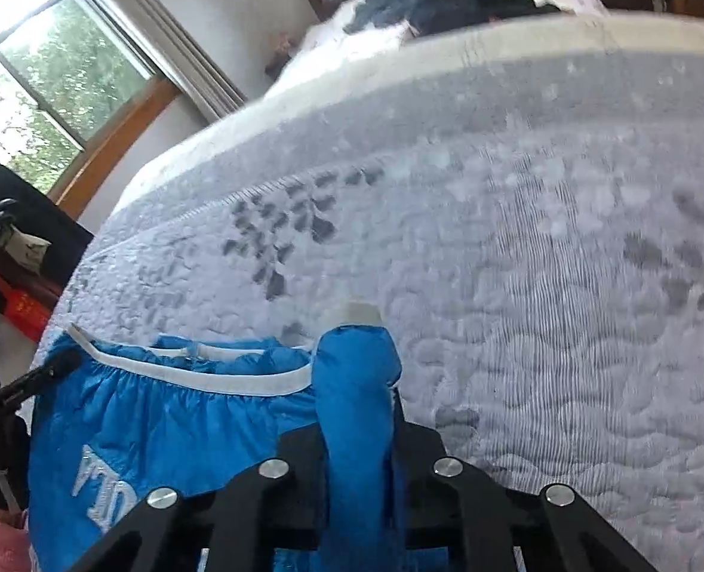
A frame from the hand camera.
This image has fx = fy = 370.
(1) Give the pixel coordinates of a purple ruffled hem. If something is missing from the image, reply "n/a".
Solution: n/a
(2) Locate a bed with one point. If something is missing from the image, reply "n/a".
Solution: (x=538, y=254)
